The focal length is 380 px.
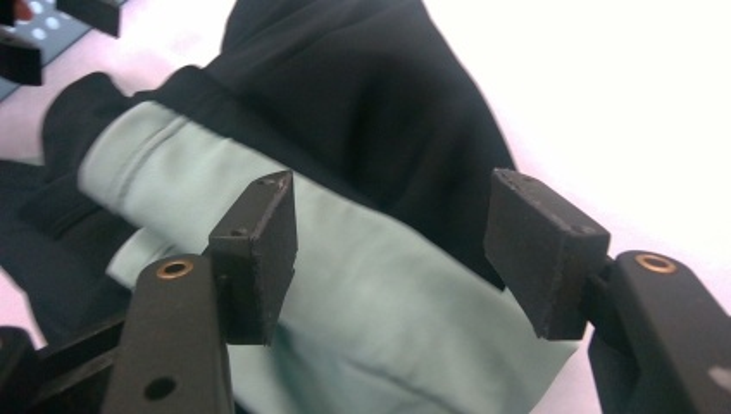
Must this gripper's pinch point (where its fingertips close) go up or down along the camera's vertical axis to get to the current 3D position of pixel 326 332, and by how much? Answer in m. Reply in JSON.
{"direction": "down", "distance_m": 0.029}

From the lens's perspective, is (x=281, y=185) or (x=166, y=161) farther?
(x=166, y=161)

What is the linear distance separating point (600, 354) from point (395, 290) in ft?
0.177

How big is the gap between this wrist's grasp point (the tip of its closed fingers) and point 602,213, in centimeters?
11.5

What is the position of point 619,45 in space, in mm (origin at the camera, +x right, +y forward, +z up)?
(146, 213, 92)

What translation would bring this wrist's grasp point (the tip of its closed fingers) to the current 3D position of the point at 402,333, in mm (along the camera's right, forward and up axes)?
(3, 0, -32)

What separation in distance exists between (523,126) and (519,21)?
0.285 feet

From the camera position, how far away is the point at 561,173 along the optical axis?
0.183m

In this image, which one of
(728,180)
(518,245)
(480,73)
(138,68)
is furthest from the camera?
(138,68)

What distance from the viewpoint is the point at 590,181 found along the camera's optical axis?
0.178 meters

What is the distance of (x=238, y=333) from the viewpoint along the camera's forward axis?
2.96 inches

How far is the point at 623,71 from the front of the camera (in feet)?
0.668

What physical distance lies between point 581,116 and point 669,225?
0.068 metres

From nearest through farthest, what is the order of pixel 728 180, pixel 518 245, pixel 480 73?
1. pixel 518 245
2. pixel 728 180
3. pixel 480 73

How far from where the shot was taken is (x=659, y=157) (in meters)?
0.176

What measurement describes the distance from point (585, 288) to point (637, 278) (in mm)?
11

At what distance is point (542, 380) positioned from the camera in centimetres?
9.8

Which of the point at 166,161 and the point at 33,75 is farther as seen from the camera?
the point at 33,75

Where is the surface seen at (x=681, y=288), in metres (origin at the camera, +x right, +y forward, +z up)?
(0.054, 0.063, -0.014)

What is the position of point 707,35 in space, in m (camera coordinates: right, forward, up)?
(0.186, 0.203, 0.093)

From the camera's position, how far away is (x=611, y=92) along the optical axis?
0.199 meters

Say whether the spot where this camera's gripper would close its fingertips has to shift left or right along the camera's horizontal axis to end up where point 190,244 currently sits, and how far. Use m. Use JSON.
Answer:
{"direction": "left", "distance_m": 0.054}

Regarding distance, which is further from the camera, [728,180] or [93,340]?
[728,180]

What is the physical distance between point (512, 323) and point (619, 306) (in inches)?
1.54

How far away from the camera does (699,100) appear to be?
0.608 ft

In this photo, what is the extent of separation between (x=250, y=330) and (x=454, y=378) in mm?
63

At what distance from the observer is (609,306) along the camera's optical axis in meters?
0.069
